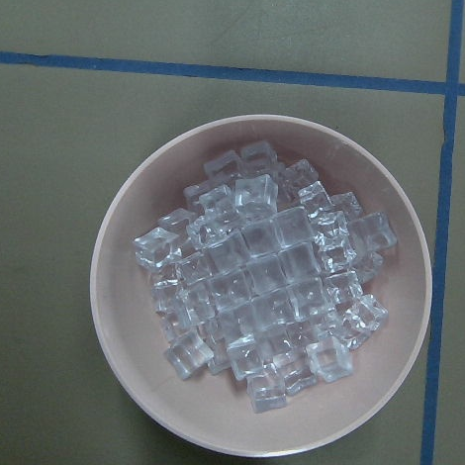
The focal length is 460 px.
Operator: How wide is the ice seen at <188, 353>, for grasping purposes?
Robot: About 2.6 cm across.
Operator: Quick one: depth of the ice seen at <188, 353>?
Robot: Close to 32.0 cm.
